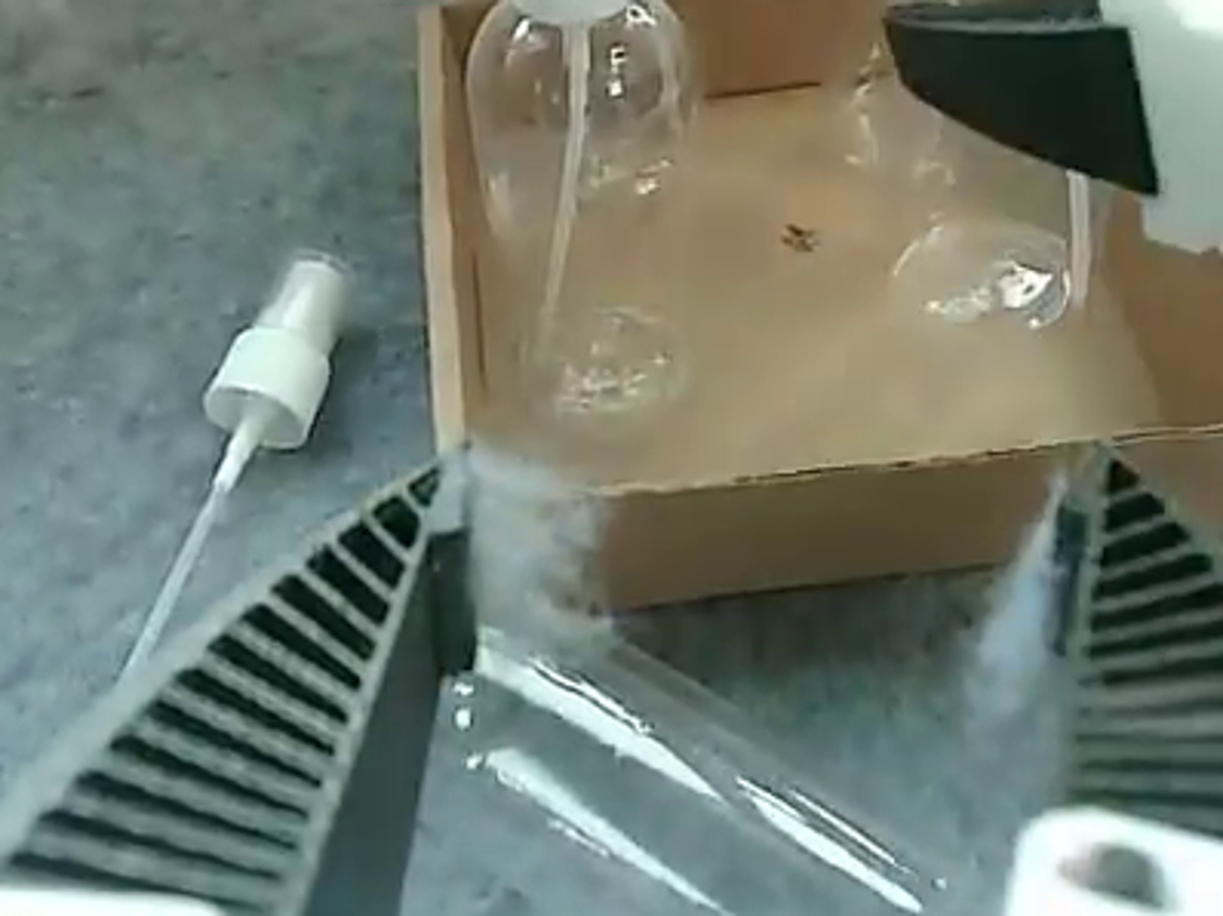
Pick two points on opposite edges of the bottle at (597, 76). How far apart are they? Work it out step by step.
Physical span ~ 3.9 cm
Edge pixels: (468, 76), (689, 76)
Apparent span = 689 - 468 = 221 px
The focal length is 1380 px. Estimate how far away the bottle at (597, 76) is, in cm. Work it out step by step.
Distance = focal length * physical span / apparent span = 1380 * 3.9 / 221 = 24.4 cm
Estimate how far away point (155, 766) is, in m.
0.091
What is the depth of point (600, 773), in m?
0.241
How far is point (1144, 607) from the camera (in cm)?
10.0
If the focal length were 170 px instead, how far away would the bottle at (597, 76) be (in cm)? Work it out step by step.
Distance = focal length * physical span / apparent span = 170 * 3.9 / 221 = 3.0 cm
